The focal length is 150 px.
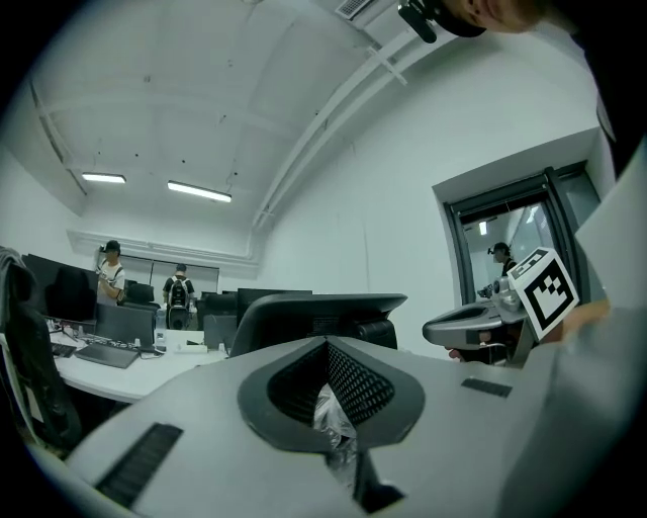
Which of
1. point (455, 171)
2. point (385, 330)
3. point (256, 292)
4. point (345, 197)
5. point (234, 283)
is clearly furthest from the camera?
point (234, 283)

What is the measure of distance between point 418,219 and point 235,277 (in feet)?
13.87

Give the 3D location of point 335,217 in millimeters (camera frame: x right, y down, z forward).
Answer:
(114, -448, 1586)

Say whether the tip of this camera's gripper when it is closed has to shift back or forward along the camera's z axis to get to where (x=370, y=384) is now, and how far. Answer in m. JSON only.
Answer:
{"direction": "back", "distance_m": 0.048}

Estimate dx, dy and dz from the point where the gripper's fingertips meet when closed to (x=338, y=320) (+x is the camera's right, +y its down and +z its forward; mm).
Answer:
(12, 34, 98)

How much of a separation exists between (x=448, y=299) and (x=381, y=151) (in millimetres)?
1255

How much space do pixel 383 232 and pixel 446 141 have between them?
762 mm

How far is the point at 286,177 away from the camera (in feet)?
7.28

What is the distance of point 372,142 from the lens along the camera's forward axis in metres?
1.23

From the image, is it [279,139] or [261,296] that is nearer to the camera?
[261,296]

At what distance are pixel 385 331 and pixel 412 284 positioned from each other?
78.1cm

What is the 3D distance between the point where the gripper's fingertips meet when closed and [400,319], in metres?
0.93

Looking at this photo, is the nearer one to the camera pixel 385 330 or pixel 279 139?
pixel 385 330

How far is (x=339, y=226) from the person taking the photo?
4.918 feet

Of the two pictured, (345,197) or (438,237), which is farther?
(345,197)

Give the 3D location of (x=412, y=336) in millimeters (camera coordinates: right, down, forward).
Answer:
(518, 453, 766)

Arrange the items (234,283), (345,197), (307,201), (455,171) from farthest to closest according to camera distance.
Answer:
1. (234,283)
2. (307,201)
3. (345,197)
4. (455,171)

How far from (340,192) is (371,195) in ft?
1.56

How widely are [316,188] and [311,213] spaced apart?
0.38 metres

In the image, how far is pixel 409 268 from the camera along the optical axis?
0.85 meters

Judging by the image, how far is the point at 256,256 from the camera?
13.246 feet

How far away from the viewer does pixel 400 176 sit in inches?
37.67

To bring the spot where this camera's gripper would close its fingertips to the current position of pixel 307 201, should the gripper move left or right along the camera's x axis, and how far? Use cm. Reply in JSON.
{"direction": "left", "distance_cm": 26.0}

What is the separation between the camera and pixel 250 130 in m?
1.76

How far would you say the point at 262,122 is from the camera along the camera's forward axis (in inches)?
63.74

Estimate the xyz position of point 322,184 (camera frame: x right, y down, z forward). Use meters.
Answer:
(-0.019, -0.994, 1.913)

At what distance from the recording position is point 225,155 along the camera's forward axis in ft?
6.96
